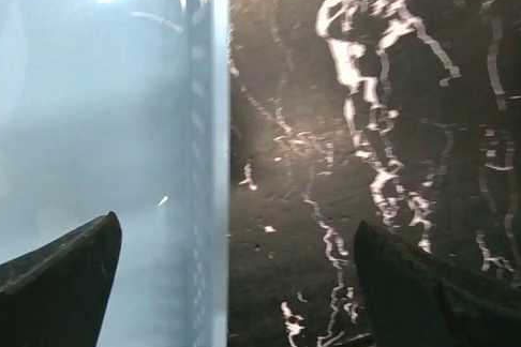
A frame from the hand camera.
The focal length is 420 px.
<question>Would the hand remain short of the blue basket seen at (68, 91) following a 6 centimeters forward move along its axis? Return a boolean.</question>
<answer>True</answer>
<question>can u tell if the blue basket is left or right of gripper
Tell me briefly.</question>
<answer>Should be left.</answer>
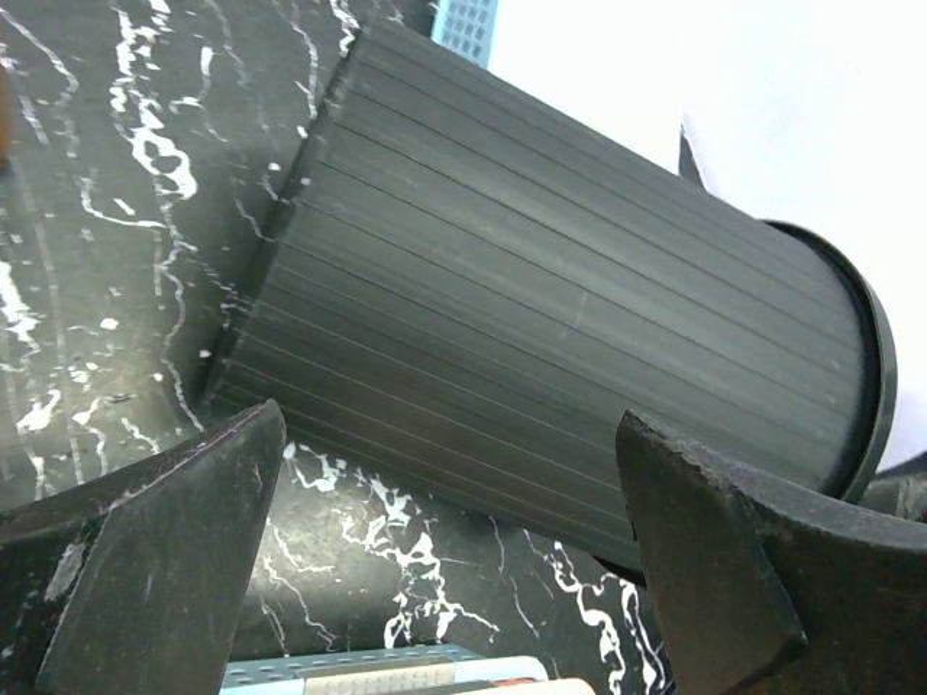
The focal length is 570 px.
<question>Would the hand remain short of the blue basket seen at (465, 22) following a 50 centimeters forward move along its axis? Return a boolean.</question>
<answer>False</answer>
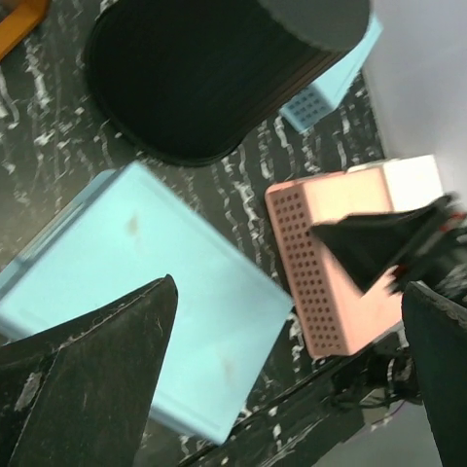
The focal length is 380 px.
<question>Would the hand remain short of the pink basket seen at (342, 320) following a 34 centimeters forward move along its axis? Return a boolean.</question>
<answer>False</answer>
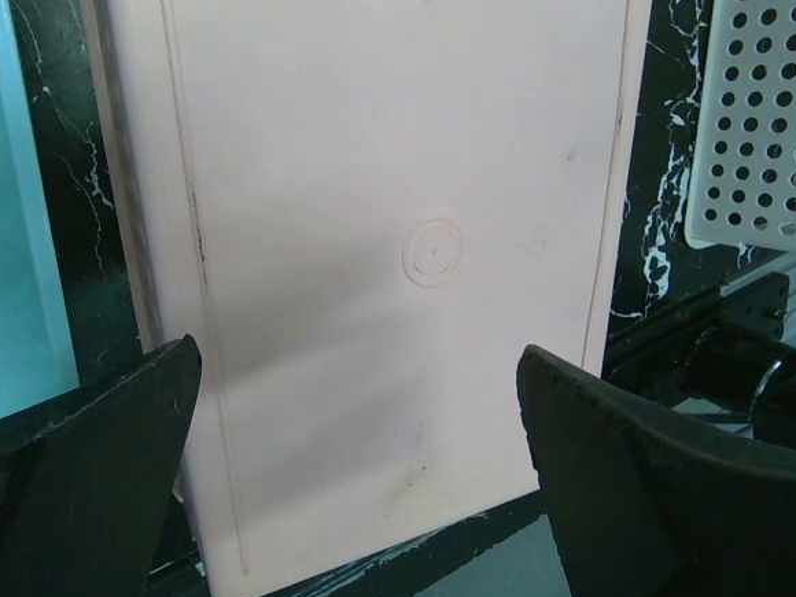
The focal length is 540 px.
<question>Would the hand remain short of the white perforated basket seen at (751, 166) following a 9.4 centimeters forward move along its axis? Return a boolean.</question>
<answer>True</answer>
